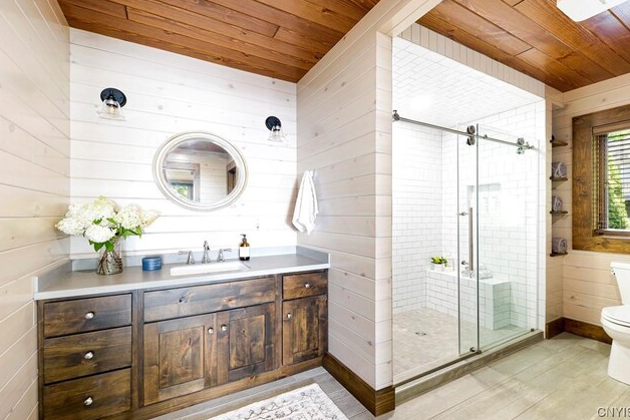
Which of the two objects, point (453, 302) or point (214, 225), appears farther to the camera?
point (453, 302)

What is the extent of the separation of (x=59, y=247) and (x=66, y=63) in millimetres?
1255

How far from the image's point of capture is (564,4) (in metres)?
1.59

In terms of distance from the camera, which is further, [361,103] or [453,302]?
[453,302]

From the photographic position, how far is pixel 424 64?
2126 mm

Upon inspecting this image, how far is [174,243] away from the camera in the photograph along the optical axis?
223 centimetres

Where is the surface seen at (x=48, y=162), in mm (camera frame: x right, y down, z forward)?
(-1534, -271, 1577)

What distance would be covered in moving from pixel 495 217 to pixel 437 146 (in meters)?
1.56

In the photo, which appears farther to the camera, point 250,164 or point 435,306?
point 435,306

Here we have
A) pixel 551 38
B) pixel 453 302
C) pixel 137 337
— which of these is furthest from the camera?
pixel 453 302

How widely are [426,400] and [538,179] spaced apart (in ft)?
7.78

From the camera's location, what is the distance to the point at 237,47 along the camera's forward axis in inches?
85.0

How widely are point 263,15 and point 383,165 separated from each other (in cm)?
127

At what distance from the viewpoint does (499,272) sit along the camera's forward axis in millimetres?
2540

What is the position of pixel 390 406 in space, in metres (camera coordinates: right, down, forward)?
(0.48, 1.24, 1.72)

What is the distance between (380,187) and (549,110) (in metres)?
2.40

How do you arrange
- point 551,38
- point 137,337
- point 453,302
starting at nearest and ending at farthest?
point 137,337 → point 551,38 → point 453,302

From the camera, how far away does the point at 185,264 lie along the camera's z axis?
2.17 meters

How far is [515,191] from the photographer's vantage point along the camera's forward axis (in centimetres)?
264

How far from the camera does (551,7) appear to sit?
5.66 ft

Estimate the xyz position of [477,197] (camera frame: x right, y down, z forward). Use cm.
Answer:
(143, -11, 241)

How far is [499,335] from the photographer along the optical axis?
244 centimetres

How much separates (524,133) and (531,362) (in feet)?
7.26
